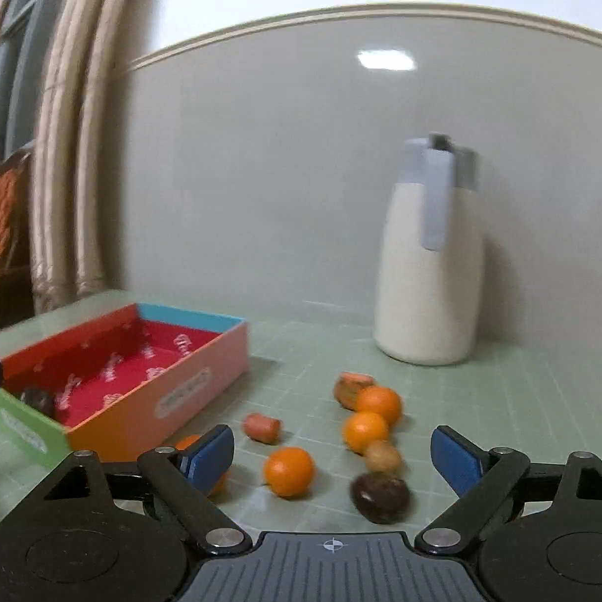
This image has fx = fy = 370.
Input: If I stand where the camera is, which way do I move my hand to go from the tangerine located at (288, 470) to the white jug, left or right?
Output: Right.
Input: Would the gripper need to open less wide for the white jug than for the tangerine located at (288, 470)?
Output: No.
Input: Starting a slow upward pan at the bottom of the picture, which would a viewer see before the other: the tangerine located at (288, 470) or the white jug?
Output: The tangerine.
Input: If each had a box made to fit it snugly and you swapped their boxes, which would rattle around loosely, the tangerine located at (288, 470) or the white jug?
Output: The tangerine.
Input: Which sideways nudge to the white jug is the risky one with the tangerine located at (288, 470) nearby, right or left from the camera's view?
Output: Left.
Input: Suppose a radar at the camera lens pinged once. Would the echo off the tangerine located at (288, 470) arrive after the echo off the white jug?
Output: No.
